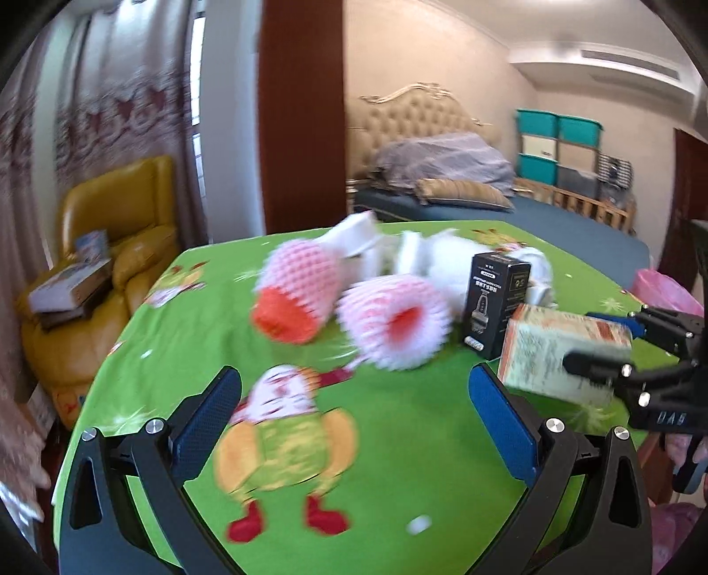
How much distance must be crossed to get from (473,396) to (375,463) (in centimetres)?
8.5

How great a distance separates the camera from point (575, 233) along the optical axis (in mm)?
1098

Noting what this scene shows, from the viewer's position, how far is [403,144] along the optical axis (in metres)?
1.664

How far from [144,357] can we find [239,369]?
124 millimetres

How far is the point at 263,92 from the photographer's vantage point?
23.08 inches

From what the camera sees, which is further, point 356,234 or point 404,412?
point 356,234

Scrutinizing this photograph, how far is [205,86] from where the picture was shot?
98.6cm

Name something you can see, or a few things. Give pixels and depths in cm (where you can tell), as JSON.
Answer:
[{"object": "green cartoon-print cloth", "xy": [398, 464], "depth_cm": 14.6}, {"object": "black box", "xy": [496, 304], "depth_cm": 19.5}, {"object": "yellow armchair", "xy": [110, 247]}, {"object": "pink bag", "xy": [663, 291]}, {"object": "bed", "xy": [546, 221], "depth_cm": 127.8}]

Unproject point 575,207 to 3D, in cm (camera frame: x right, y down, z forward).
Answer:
(260.6, -101.3, 236.9)

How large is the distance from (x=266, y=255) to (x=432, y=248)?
286mm

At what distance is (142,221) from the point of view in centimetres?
109.7

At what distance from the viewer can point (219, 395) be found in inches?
3.45

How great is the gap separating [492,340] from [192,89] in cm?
188.3

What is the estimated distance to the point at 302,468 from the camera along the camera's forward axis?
0.144 meters

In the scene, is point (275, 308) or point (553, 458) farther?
point (275, 308)

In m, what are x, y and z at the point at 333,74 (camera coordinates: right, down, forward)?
(-0.071, -0.672, 0.643)

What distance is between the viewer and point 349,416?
181 mm

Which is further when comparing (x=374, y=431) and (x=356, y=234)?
(x=356, y=234)
